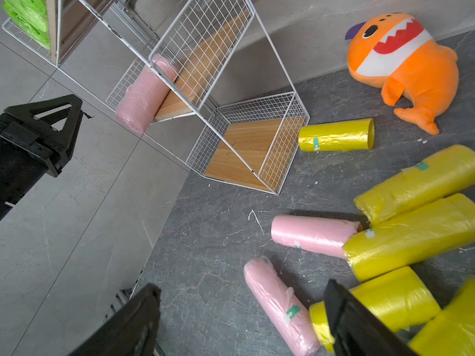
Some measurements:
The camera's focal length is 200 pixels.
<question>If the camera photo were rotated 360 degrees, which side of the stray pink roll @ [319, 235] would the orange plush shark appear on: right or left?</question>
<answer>right</answer>
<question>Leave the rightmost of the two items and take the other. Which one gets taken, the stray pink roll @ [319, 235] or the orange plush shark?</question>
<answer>the stray pink roll</answer>
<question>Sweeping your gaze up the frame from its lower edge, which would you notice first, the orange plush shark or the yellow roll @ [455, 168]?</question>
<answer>the yellow roll</answer>
